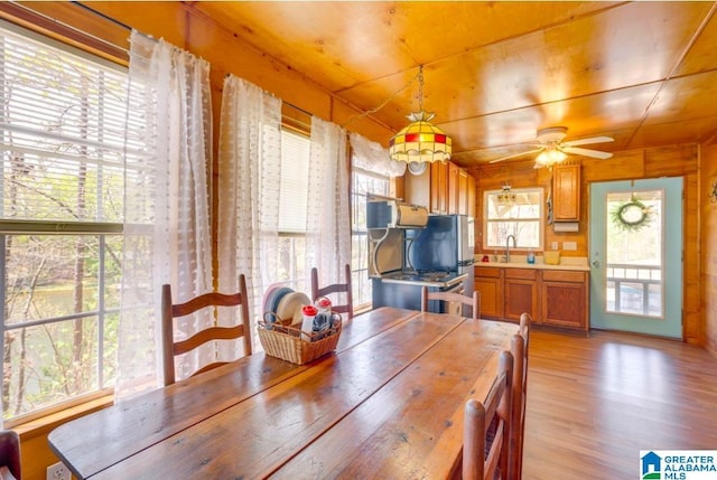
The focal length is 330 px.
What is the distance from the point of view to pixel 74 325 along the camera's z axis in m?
1.41

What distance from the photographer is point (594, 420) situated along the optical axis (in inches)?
88.6

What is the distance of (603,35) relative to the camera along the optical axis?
1.89m

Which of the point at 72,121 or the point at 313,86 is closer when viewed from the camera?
the point at 72,121

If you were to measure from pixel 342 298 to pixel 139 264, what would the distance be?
4.73 feet

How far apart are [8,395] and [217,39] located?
6.27 feet

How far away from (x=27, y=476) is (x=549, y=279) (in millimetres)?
4923

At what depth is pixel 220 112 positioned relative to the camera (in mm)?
1877

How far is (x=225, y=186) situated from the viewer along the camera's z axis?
1836mm

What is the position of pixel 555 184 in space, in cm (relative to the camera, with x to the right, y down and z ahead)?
(278, -79, 462)

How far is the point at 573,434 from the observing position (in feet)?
6.88

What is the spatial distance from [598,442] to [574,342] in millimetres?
2168

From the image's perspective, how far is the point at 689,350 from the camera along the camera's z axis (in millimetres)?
3615

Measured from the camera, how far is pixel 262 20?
1.81m

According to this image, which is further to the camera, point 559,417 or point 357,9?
point 559,417

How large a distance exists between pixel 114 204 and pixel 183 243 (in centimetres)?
33

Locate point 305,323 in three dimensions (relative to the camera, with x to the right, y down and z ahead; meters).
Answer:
(-0.21, 0.34, 1.31)

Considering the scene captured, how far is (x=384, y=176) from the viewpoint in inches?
141

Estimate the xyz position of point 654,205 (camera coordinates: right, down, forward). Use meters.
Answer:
(3.77, -0.44, 4.15)

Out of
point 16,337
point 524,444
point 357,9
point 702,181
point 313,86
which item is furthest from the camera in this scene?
point 702,181

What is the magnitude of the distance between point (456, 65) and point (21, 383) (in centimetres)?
283

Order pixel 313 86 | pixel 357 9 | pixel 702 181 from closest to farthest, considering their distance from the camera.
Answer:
pixel 357 9
pixel 313 86
pixel 702 181

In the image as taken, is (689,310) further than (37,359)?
Yes
